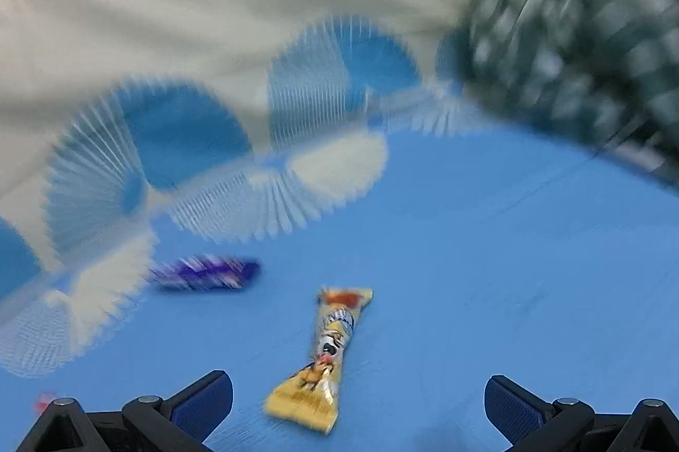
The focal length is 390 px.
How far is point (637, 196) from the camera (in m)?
0.31
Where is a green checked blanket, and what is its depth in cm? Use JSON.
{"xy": [637, 52], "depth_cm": 27.5}
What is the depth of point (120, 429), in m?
0.08
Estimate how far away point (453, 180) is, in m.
0.38
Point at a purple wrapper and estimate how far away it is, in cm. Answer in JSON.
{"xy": [205, 272], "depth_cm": 31.9}
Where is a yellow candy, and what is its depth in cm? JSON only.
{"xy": [323, 361], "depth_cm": 22.5}
